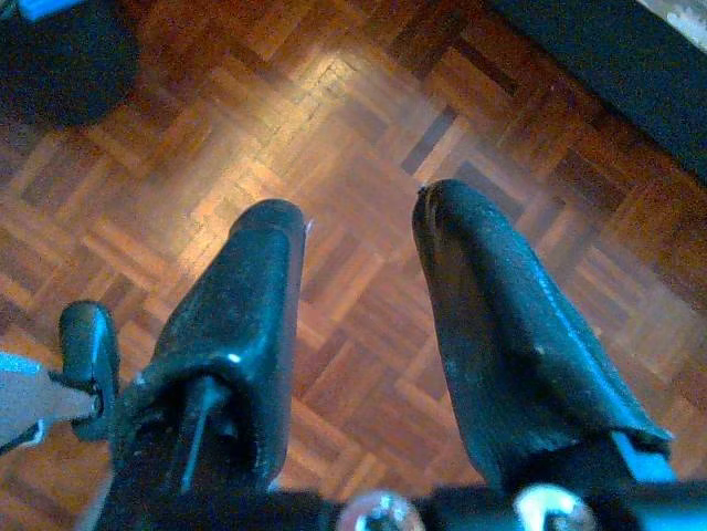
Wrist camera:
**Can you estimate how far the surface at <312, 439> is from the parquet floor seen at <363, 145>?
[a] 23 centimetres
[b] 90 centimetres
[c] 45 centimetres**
[c] 45 centimetres

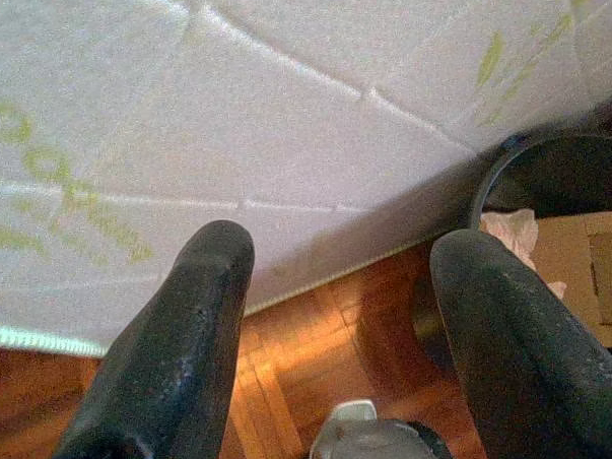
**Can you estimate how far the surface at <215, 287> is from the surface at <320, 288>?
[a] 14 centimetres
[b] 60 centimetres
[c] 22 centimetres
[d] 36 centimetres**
[b] 60 centimetres

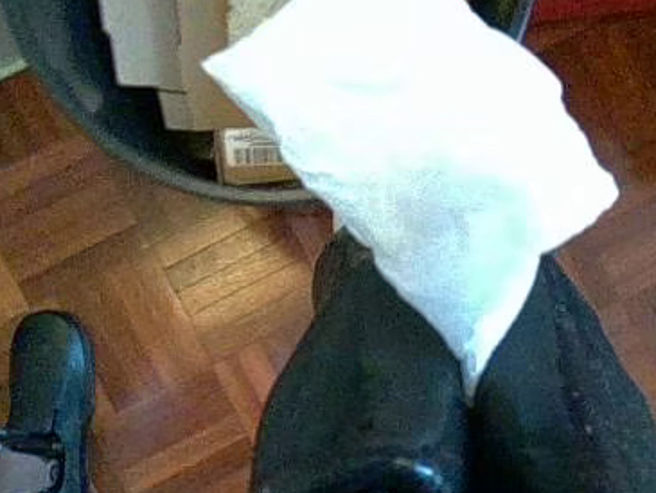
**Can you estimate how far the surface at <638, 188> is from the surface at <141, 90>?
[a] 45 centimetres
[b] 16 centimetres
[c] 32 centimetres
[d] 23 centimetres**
[a] 45 centimetres

